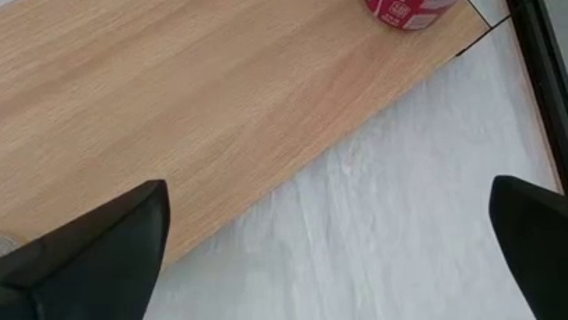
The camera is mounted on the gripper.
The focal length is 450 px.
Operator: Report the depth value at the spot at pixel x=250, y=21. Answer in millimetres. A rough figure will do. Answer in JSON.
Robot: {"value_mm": 306}
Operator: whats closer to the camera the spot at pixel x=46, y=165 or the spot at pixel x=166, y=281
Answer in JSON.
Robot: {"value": "spot at pixel x=46, y=165"}
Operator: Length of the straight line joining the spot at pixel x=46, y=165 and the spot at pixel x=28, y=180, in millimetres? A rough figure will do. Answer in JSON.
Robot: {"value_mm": 13}
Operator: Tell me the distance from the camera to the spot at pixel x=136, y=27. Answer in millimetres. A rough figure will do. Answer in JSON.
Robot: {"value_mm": 293}
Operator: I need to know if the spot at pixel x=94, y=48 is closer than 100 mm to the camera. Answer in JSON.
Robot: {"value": false}
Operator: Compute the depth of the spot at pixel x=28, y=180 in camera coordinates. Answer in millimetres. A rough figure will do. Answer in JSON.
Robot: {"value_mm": 268}
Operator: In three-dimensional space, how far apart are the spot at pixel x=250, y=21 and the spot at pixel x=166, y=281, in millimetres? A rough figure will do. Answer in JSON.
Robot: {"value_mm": 187}
